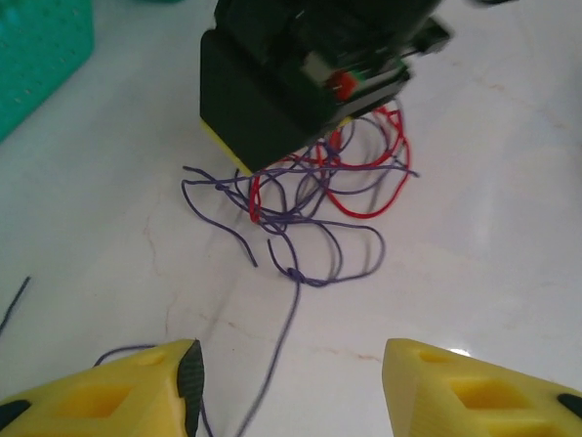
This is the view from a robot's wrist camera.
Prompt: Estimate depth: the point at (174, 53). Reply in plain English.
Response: Seen from the camera, the point at (174, 53) lies at a depth of 29.6 centimeters.

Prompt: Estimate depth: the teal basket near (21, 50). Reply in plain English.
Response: Seen from the camera, the teal basket near (21, 50) lies at a depth of 21.1 centimeters.

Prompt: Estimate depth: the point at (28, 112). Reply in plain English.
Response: Seen from the camera, the point at (28, 112) lies at a depth of 24.8 centimeters.

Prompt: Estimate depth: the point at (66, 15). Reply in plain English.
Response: Seen from the camera, the point at (66, 15) lies at a depth of 22.8 centimeters.

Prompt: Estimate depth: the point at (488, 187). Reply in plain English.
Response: Seen from the camera, the point at (488, 187) lies at a depth of 26.6 centimeters.

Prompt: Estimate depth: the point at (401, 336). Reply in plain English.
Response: Seen from the camera, the point at (401, 336) lies at a depth of 21.5 centimeters.

